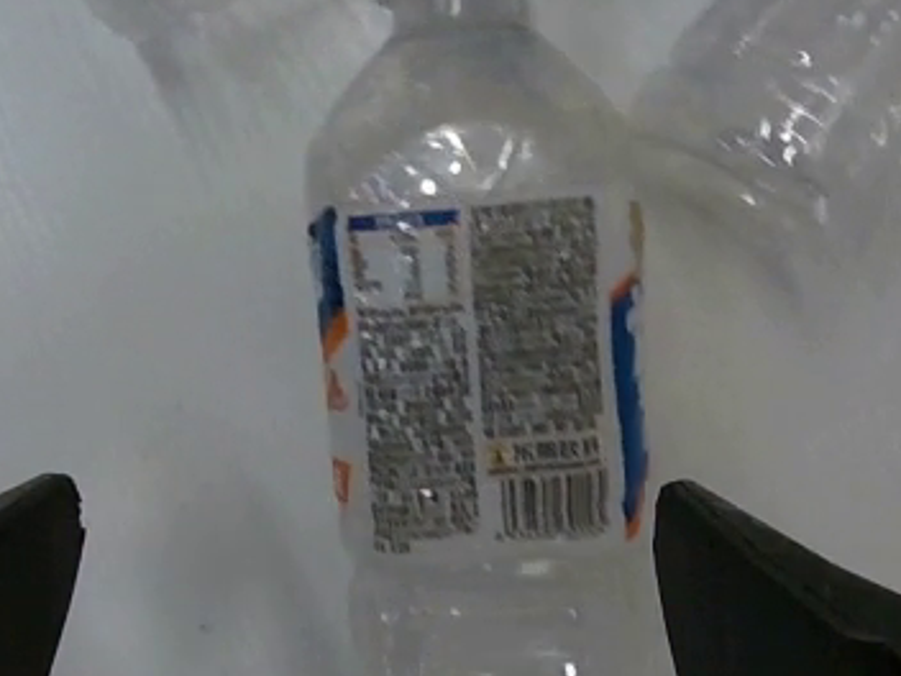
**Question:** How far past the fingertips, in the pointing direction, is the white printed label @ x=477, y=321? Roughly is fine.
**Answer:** 46 mm

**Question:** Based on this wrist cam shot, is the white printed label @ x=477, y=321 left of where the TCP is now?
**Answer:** nope

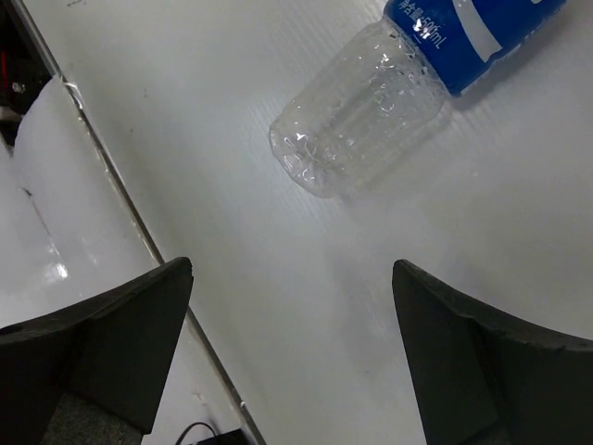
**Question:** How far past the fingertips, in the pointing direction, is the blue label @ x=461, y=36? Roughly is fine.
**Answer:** 89 mm

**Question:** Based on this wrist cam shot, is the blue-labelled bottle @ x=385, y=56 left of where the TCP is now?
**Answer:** nope

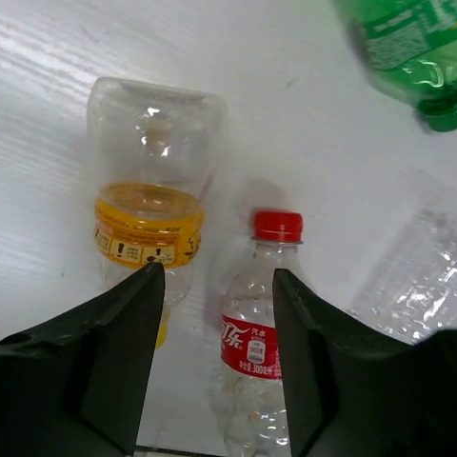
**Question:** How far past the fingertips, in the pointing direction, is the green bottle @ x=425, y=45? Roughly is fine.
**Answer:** 120 mm

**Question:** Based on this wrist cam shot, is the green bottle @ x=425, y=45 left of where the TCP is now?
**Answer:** nope

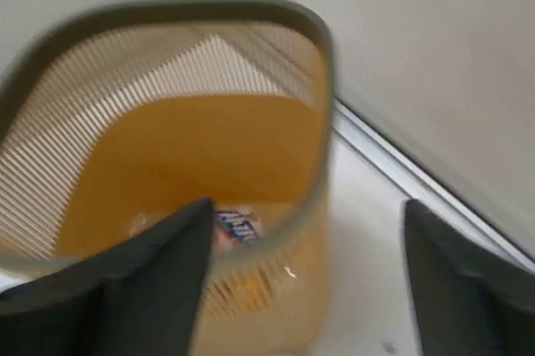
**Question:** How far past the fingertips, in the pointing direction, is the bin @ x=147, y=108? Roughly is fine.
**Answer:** 259 mm

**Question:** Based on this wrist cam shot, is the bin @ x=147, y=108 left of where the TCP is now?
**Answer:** yep

